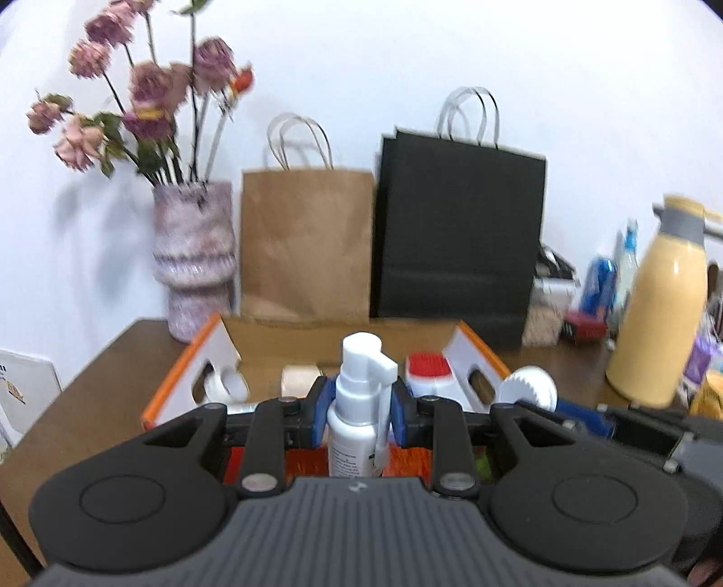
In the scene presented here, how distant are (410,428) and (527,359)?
48.1 cm

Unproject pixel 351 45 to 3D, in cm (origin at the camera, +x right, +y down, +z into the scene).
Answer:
(-1.3, -42.9, 44.6)

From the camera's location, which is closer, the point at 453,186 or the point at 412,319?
the point at 453,186

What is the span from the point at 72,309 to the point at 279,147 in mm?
568

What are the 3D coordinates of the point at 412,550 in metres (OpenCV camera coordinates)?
(0.008, 0.039, 0.042)

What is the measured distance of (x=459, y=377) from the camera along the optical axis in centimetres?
39.8

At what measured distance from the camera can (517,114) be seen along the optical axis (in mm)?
508

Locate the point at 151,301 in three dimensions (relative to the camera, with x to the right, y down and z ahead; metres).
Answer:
(-0.399, 0.000, 0.559)

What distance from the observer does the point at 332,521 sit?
49 mm

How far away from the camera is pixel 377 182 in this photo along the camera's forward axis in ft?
1.648

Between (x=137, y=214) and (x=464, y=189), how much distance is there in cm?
55.6

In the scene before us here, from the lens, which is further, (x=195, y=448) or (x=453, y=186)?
(x=453, y=186)

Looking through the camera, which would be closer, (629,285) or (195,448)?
(195,448)

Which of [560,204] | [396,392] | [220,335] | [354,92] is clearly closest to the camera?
[396,392]

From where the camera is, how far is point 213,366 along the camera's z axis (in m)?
0.352

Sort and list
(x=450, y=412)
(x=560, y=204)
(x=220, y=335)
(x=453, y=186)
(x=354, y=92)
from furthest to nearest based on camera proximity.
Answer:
(x=560, y=204), (x=354, y=92), (x=453, y=186), (x=220, y=335), (x=450, y=412)

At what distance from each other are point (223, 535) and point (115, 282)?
0.678 meters

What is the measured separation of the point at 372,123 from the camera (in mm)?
498

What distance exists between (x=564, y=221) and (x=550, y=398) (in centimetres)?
56.6

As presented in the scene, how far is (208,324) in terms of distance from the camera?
1.233 ft

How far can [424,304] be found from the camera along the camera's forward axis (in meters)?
0.488

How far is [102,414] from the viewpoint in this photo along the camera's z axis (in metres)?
0.286

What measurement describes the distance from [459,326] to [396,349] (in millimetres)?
90
